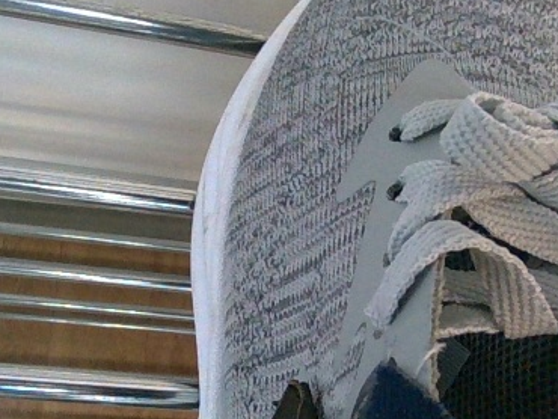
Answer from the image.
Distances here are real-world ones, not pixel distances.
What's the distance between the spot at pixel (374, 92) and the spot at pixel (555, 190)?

It comes to 4.9 centimeters.

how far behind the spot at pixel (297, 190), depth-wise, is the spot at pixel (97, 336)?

The gap is 55.2 centimeters.

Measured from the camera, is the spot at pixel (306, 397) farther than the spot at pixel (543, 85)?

no

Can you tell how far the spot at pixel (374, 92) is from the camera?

Roughly 12.6 centimeters.

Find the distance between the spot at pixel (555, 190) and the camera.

The camera is 8.5 centimeters from the spot at pixel (555, 190).

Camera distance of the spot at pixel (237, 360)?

The spot at pixel (237, 360) sits about 11.2 centimeters away.

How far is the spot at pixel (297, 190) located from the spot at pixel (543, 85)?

About 6.3 centimeters apart.

